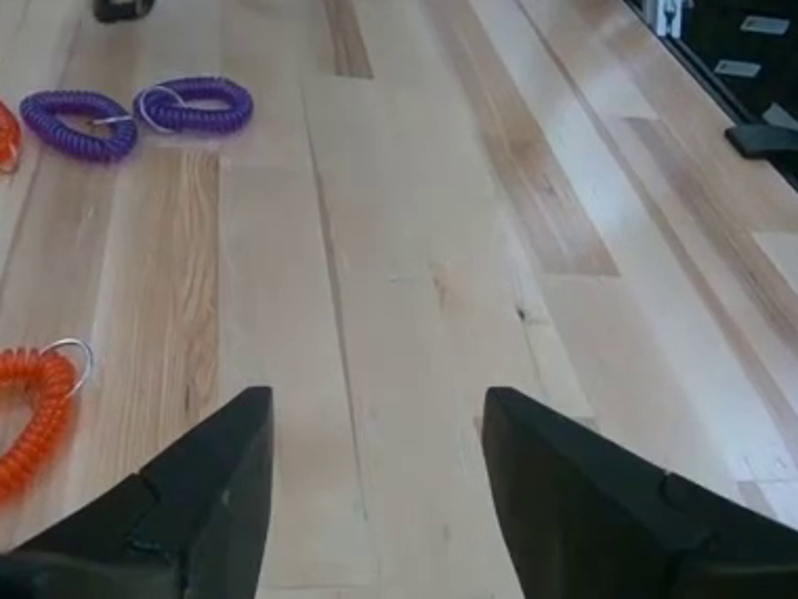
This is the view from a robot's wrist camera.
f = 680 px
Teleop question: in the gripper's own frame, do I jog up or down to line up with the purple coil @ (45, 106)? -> up
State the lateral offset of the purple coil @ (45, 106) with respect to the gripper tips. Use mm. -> left: 142 mm
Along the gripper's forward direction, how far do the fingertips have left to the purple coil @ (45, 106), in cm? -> 23.5 cm
